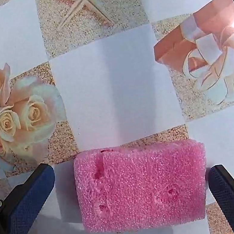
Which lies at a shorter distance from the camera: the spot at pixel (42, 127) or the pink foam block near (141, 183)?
pink foam block near (141, 183)
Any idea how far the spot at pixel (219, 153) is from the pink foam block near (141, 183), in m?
0.052
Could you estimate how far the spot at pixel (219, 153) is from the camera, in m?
0.096
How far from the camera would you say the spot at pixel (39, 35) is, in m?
0.097
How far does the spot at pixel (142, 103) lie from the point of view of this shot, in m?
0.097
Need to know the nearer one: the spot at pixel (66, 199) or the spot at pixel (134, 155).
spot at pixel (134, 155)
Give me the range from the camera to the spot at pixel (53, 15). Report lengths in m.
0.095
